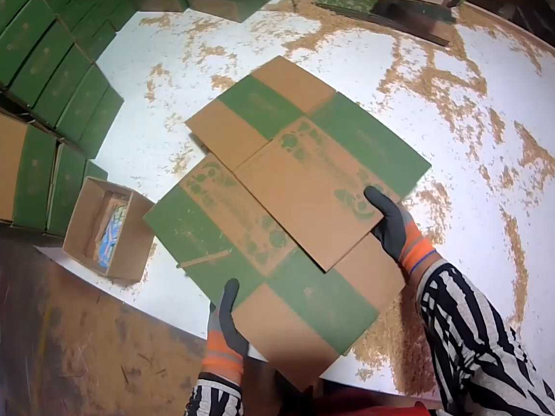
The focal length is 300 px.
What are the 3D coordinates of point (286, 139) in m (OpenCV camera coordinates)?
(0.017, -0.130, 0.558)

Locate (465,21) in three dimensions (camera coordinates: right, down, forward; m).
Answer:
(0.659, -0.675, 0.750)

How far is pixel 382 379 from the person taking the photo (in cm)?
49.3

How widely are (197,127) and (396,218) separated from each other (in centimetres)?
44.1

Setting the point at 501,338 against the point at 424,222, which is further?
the point at 424,222

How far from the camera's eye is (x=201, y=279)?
0.503 m

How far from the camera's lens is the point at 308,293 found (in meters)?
0.475

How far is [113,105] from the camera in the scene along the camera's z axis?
2.369 feet

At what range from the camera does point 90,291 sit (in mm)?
1474

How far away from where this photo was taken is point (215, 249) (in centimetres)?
51.3

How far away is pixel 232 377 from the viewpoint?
15.61 inches

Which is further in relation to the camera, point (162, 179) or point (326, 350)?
point (162, 179)

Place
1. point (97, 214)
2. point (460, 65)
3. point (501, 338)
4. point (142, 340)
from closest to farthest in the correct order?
point (501, 338)
point (97, 214)
point (460, 65)
point (142, 340)

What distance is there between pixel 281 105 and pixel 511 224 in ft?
1.972

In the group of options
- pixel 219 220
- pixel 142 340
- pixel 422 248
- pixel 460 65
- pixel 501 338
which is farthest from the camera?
pixel 142 340

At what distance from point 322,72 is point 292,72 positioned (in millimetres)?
123

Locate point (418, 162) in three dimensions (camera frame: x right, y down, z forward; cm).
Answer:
(25.4, -8.4, 49.5)

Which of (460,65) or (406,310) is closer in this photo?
(406,310)

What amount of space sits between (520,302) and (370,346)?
15.35 inches

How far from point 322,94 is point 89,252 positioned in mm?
627

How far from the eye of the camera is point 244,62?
75.2cm

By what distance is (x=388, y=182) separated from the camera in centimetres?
50.5

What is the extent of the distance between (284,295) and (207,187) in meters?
0.243
